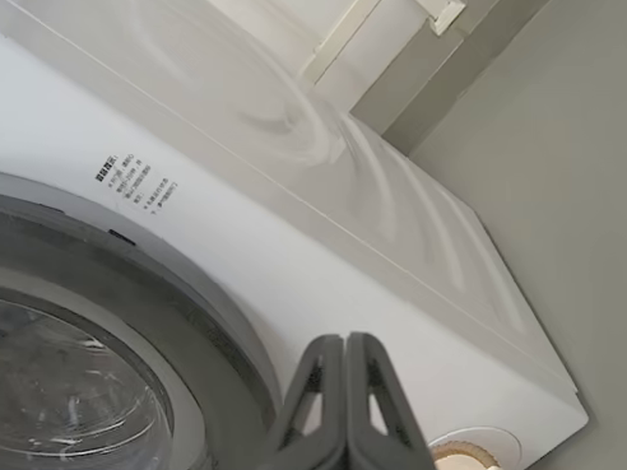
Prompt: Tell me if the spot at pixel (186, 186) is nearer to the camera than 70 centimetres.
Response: yes

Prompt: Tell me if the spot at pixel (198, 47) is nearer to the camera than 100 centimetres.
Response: yes

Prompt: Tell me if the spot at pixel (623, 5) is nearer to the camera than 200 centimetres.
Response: yes

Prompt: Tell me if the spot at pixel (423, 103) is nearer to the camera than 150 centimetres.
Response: yes

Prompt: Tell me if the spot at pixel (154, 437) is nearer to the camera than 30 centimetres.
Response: no

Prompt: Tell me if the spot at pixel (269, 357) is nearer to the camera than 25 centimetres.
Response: no

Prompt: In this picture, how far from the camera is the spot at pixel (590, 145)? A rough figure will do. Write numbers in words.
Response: eighty-two centimetres

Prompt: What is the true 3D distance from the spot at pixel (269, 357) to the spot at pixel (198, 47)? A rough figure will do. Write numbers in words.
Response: thirty-one centimetres

